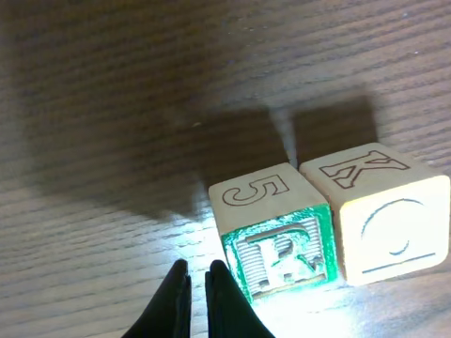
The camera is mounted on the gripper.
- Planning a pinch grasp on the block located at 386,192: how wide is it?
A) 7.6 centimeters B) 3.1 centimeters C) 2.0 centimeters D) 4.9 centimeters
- B)
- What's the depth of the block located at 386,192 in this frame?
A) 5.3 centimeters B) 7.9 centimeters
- B)
